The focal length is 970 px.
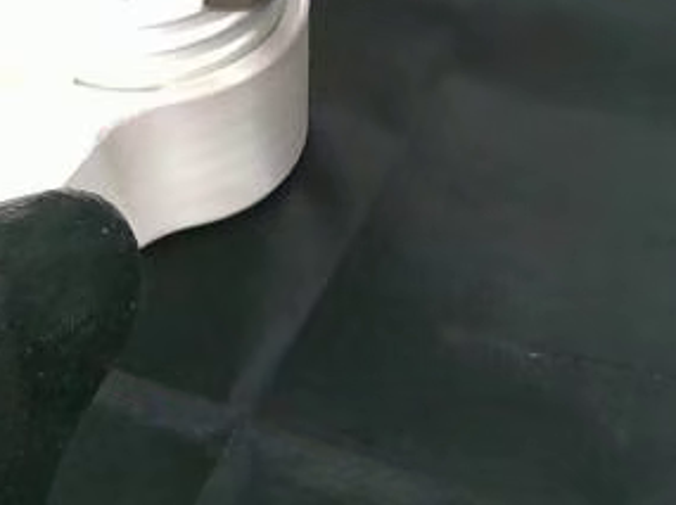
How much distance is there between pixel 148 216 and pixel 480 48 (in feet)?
0.289

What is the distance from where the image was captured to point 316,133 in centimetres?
20.3

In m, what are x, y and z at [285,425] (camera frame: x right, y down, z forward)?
(-0.008, 0.027, 0.156)

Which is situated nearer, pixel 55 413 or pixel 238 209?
pixel 55 413

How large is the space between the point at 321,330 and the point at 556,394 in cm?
4.0

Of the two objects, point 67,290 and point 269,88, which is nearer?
point 67,290

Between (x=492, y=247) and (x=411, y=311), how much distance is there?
0.069 ft

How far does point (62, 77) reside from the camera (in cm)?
16.5

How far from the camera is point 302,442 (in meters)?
0.154

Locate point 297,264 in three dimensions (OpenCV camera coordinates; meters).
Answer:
(-0.008, 0.002, 0.178)

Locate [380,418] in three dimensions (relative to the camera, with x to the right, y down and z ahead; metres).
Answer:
(0.007, 0.026, 0.156)

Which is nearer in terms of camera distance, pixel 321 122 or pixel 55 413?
pixel 55 413

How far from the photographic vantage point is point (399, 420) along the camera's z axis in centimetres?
15.6

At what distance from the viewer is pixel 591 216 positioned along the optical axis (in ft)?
0.597

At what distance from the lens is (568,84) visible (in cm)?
20.7

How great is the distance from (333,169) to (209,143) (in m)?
0.033

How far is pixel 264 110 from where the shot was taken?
17.5 cm

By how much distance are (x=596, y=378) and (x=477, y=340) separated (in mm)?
20

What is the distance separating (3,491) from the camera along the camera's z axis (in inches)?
2.86

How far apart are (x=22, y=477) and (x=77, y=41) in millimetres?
104

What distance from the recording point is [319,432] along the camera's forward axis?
15.5cm
